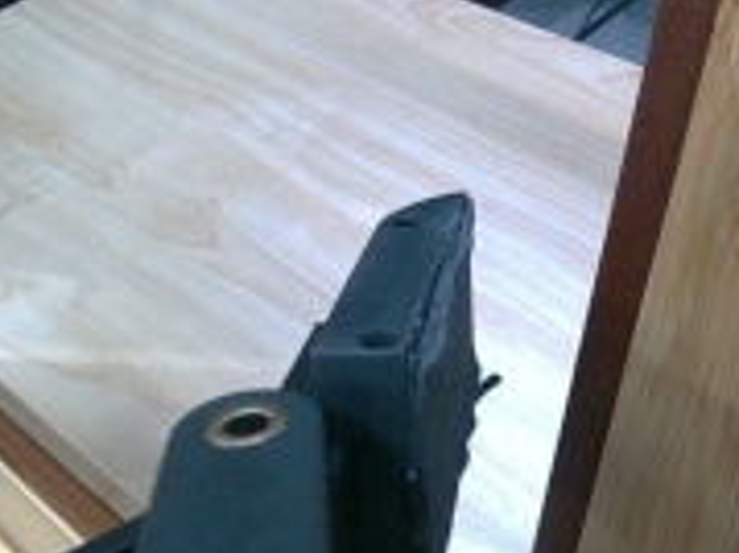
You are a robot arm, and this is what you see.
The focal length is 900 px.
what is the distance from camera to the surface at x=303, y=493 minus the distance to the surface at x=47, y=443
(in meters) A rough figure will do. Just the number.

-0.15

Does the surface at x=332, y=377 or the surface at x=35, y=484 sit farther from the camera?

surface at x=35, y=484

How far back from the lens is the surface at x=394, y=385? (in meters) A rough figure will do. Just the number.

0.07

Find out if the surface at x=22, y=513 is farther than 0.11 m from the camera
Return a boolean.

True

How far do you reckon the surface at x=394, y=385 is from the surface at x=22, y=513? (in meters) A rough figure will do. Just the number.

0.15

